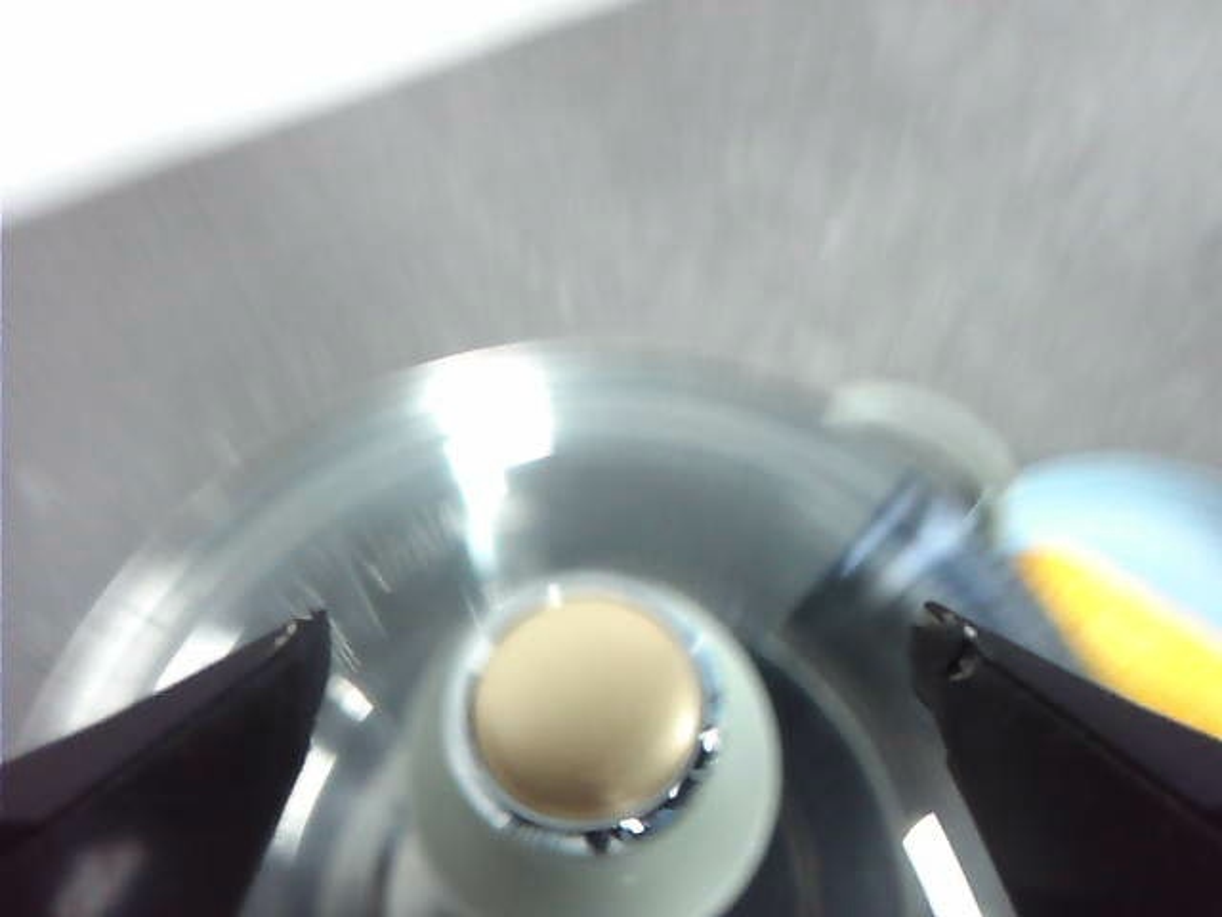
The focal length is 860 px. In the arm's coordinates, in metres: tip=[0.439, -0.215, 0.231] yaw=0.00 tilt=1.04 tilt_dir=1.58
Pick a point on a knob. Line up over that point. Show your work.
Knob: at (592, 734)
Where the gripper would land: (627, 688)
Error right in the image ≈ -0.005 m
Error up in the image ≈ -0.007 m
Image right, in the arm's axes = (cos(yaw), sin(yaw)) = (cos(0.00), sin(0.00)) = (1.000, 0.000)
Image up, in the arm's axes = (-sin(yaw), cos(yaw)) = (0.000, 1.000)
Move = error right × image right + error up × image up = -0.005 × (1.000, 0.000) + (-0.007) × (0.000, 1.000) = (-0.005, -0.007) m
New position = tip + move = (0.439, -0.215) + (-0.005, -0.007) = (0.434, -0.222) m
Distance to move = √((-0.005)² + (-0.007)²) = 0.009 m
Lined up before moving (within 0.02 m)? 0.009 < 0.02, so yes
